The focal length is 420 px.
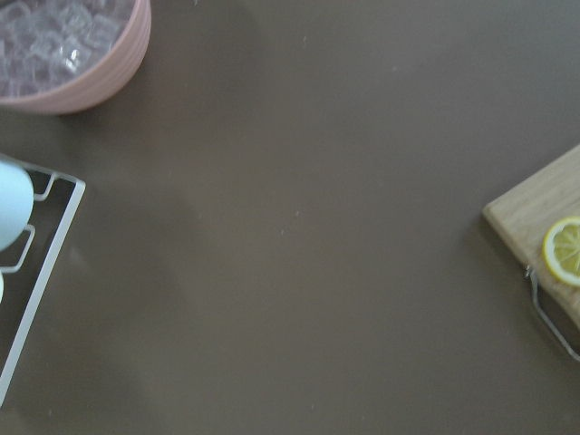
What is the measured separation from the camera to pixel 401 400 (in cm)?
36.0

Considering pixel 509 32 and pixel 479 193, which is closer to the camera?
pixel 479 193

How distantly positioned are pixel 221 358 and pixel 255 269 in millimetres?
83

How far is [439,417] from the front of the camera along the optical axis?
0.356 m

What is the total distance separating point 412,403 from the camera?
35.9cm

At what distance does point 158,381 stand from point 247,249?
0.459 feet

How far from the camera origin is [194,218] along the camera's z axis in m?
0.396

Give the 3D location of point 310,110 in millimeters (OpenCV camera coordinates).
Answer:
(19, -106, 408)

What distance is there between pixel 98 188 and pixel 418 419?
1.174ft

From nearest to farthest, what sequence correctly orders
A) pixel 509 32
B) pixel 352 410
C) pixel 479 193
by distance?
pixel 352 410 < pixel 479 193 < pixel 509 32

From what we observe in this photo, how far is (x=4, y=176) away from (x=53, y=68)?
132 millimetres

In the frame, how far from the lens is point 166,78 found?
1.382 ft

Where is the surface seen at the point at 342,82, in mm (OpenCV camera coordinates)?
(50, -134, 411)

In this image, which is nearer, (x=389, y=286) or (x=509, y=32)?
(x=389, y=286)

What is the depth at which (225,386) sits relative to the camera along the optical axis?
36.9 centimetres

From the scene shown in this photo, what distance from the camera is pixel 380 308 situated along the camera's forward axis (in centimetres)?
37.3

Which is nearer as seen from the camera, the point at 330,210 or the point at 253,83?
the point at 330,210

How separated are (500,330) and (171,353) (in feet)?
0.949

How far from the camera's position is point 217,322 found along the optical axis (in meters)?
0.378

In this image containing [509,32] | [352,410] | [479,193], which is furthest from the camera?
[509,32]

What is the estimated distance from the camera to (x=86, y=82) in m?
0.345

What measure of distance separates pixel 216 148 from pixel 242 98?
5.6 cm

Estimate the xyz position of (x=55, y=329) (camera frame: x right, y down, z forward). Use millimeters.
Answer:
(-215, 100, 385)
